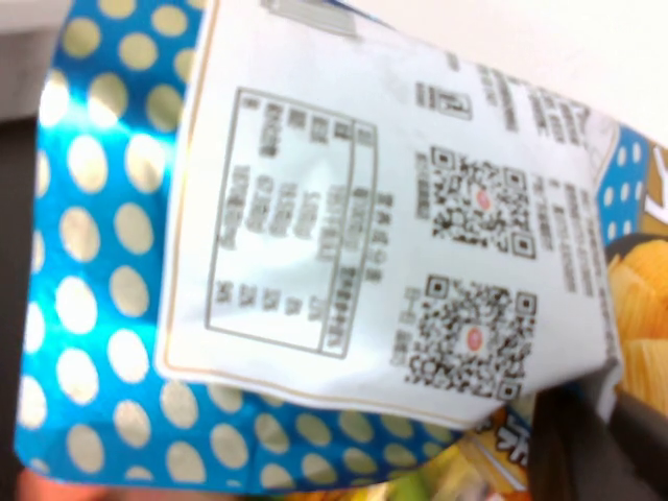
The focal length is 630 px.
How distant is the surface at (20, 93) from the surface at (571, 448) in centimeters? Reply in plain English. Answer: Straight line: 83.2 centimetres.
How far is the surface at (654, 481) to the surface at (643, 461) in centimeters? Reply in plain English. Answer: Close to 0.6 centimetres.
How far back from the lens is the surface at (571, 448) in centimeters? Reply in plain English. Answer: 9.3 centimetres or so.
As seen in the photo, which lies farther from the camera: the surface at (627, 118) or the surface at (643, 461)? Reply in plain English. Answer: Looks like the surface at (627, 118).
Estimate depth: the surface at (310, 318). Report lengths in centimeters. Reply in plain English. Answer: The depth is 8.4 centimetres.
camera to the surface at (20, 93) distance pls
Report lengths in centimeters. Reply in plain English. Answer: Around 77.6 centimetres.
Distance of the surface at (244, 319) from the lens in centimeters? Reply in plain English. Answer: Maybe 8.4 centimetres.
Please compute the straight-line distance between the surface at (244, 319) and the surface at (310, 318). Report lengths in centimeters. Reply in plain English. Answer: approx 0.9 centimetres
